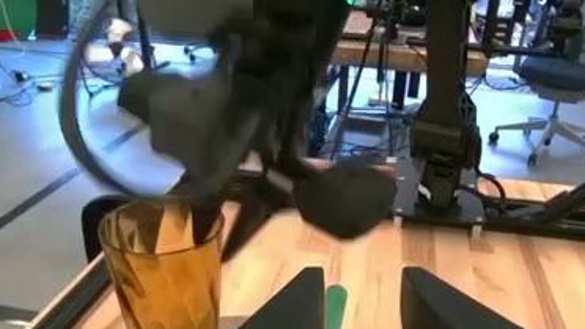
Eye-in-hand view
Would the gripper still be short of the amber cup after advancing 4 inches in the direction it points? yes
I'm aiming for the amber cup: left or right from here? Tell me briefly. Left, no doubt.
